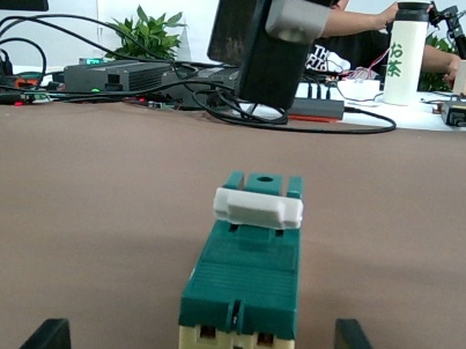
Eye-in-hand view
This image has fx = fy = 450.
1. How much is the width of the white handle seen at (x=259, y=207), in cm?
1.4 cm
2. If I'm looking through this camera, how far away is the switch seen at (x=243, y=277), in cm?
17.9 cm
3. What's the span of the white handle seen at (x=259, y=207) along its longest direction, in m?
0.039 m
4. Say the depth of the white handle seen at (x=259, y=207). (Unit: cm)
19.0 cm
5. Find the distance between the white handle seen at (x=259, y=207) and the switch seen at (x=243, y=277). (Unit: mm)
30 mm
